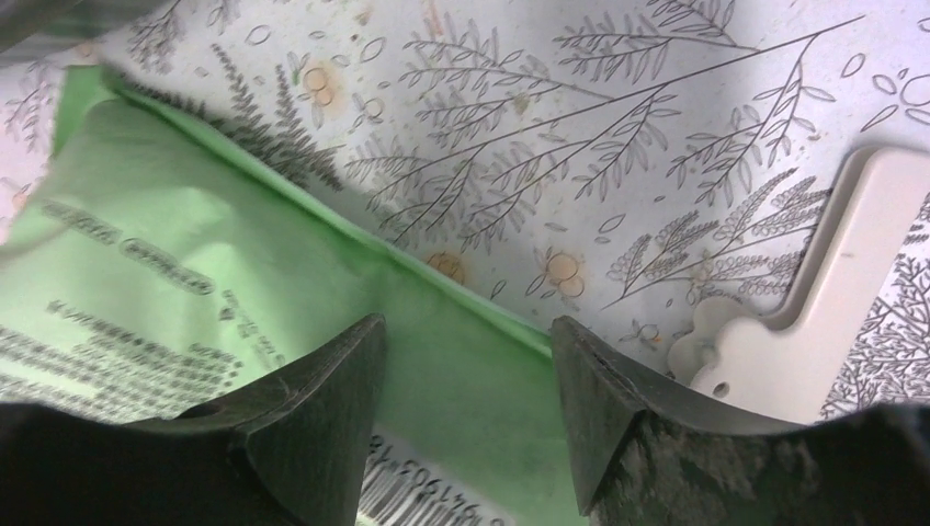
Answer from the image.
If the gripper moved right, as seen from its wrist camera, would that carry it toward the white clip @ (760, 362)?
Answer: yes
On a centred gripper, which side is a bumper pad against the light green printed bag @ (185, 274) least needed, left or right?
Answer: right
